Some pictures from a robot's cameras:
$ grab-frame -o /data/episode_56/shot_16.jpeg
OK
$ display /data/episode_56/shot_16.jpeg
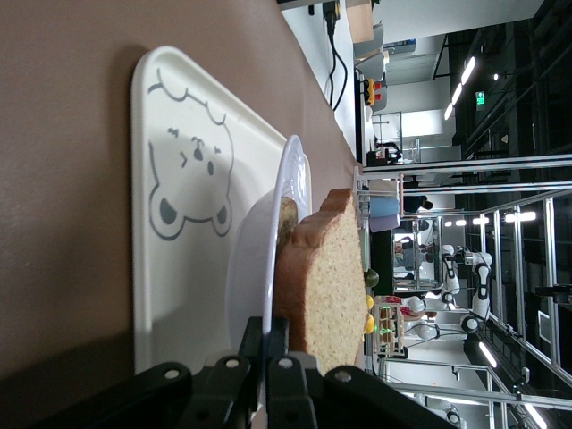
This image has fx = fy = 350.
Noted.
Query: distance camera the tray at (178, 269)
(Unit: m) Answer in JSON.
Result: {"result_m": 0.214}
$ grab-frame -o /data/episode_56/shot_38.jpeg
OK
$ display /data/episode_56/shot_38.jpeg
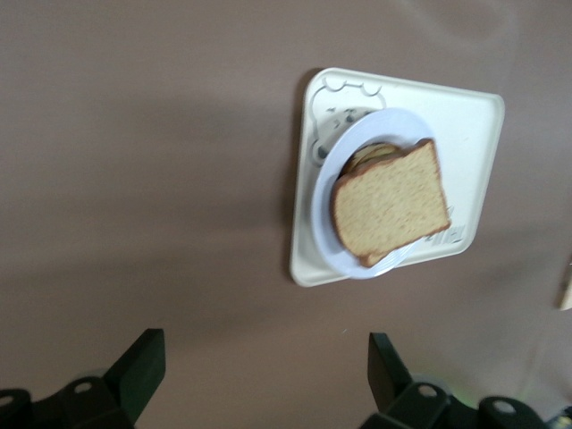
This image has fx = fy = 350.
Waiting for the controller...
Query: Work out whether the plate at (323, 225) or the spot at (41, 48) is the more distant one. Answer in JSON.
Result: {"result": "plate at (323, 225)"}
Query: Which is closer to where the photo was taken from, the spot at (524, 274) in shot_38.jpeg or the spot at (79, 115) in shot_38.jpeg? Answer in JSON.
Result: {"result": "spot at (79, 115) in shot_38.jpeg"}
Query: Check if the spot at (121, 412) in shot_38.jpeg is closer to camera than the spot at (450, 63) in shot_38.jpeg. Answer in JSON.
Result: {"result": true}
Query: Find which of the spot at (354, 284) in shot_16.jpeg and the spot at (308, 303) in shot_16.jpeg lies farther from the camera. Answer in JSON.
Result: {"result": "spot at (354, 284) in shot_16.jpeg"}
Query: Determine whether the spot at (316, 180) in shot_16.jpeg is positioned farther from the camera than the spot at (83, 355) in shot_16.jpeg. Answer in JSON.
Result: {"result": true}
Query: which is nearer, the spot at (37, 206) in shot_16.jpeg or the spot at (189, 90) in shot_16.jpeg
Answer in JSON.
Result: {"result": "spot at (37, 206) in shot_16.jpeg"}
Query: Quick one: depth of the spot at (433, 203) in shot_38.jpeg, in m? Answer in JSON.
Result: {"result_m": 0.417}
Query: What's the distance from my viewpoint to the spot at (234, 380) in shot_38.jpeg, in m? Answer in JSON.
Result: {"result_m": 0.449}
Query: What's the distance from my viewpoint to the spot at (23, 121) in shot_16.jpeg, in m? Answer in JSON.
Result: {"result_m": 0.128}
